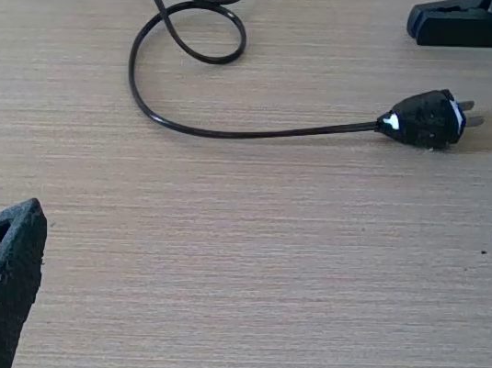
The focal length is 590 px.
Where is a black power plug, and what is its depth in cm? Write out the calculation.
Position in the image: (426, 121)
Opposite edges: (416, 96), (442, 148)
Apparent span = √((442 − 416)² + (148 − 96)²) = 58 px
Physical span ≈ 3.3 cm
Distance from the camera = focal length × physical span / apparent span = 590 × 3.3 / 58 = 33.6 cm
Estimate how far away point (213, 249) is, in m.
0.299
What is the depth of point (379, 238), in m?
0.307
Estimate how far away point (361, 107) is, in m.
0.359
